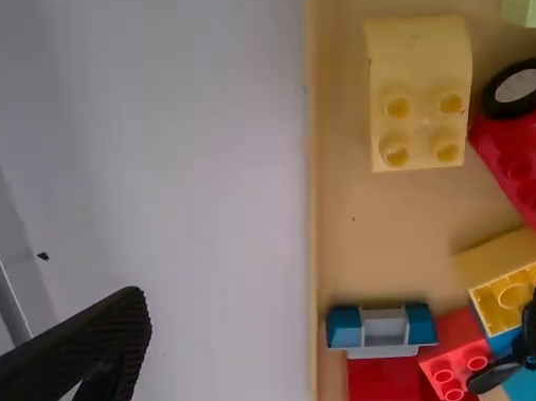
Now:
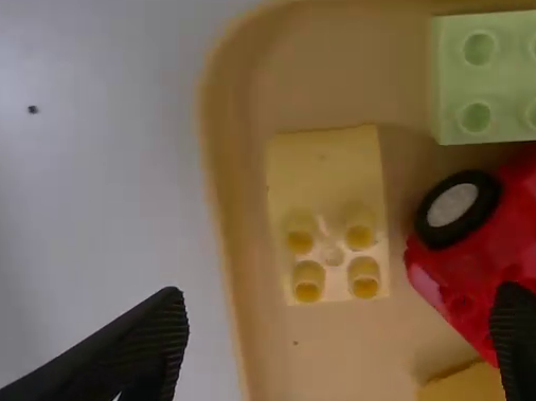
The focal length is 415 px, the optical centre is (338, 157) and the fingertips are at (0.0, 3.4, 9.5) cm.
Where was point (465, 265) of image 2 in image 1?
[529, 135]
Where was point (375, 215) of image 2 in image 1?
[461, 88]
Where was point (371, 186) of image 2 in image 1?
[460, 62]
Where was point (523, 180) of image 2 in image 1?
out of view
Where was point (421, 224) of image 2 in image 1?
[488, 102]
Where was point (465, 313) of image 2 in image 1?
[522, 177]
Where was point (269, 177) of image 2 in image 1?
[371, 50]
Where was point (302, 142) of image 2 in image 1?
[394, 24]
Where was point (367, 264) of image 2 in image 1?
[452, 131]
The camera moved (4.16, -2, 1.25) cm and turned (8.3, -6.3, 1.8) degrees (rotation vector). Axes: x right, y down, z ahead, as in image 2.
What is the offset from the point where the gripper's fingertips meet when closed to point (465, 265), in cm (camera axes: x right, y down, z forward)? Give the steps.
Same point in image 1: (529, 135)
Lens distortion: small
With the camera's turn undone = (529, 135) rotated by (-8.3, 6.3, -1.8) degrees = (588, 189)
Shift in x = 588 - 465 = 123 px
Pixels from centre = 588 - 338 = 250 px
Depth = (focal length * move right - pixels from centre * move ahead) / shift = (415 * 4.16 - 250 * 1.25) / 123 = (1726.4 - 312.5) / 123 = 1413.9 / 123 = 11.5 cm
Right of the camera = (x - centre x) * depth / focal length = (465 - 338) * 11.5 / 415 = 3.5 cm
Down from the camera = (y - centre y) * depth / focal length = (265 - 157) * 11.5 / 415 = 3.0 cm
From the fingertips = (right, down, depth) - fingertips = (3.5, 3.0, 11.5) - (0.0, 3.4, 9.5) = (3.5, -0.4, 2.0) cm
If I closed now, would that point be between the fingertips? no
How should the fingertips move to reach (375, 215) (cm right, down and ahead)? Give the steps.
Same point in image 1: (461, 88)
Lens distortion: small
With the camera's turn undone = (461, 88) rotated by (-8.3, 6.3, -1.8) degrees = (509, 143)
Shift in x = 509 - 375 = 134 px
Pixels from centre = 509 - 338 = 171 px
Depth = (focal length * move right - pixels from centre * move ahead) / shift = (415 * 4.16 - 171 * 1.25) / 134 = (1726.4 - 213.75) / 134 = 1512.65 / 134 = 11.3 cm
Right of the camera = (x - centre x) * depth / focal length = (375 - 338) * 11.3 / 415 = 1.0 cm
Down from the camera = (y - centre y) * depth / focal length = (215 - 157) * 11.3 / 415 = 1.6 cm
From the fingertips = (right, down, depth) - fingertips = (1.0, 1.6, 11.3) - (0.0, 3.4, 9.5) = (1.0, -1.8, 1.8) cm
If I closed now, would that point be between the fingertips? no
